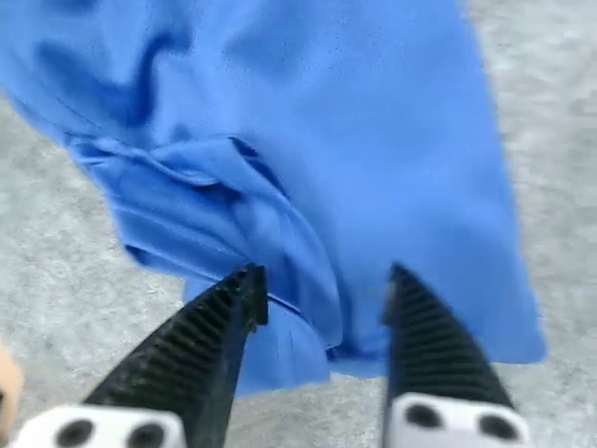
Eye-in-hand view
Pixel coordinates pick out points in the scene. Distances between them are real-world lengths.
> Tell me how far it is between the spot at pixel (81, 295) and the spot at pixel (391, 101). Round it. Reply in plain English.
A straight line from the spot at pixel (81, 295) to the spot at pixel (391, 101) would be 17 centimeters long.
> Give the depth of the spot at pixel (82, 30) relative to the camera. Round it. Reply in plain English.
In this image, the depth of the spot at pixel (82, 30) is roughly 16 centimeters.
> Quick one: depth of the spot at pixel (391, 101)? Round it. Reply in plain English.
Seen from the camera, the spot at pixel (391, 101) lies at a depth of 17 centimeters.
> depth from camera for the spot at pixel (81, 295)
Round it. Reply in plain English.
Measured from the camera, the spot at pixel (81, 295) is 21 centimeters away.
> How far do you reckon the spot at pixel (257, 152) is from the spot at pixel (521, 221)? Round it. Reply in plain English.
Between the spot at pixel (257, 152) and the spot at pixel (521, 221), the distance is 12 centimeters.
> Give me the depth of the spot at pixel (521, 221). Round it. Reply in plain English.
The range from the camera to the spot at pixel (521, 221) is 19 centimeters.
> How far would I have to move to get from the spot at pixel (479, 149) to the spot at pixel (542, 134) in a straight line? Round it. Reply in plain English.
Straight-line distance, the spot at pixel (479, 149) to the spot at pixel (542, 134): 3 centimeters.
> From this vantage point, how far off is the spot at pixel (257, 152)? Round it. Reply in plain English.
The z-distance from the camera to the spot at pixel (257, 152) is 17 centimeters.
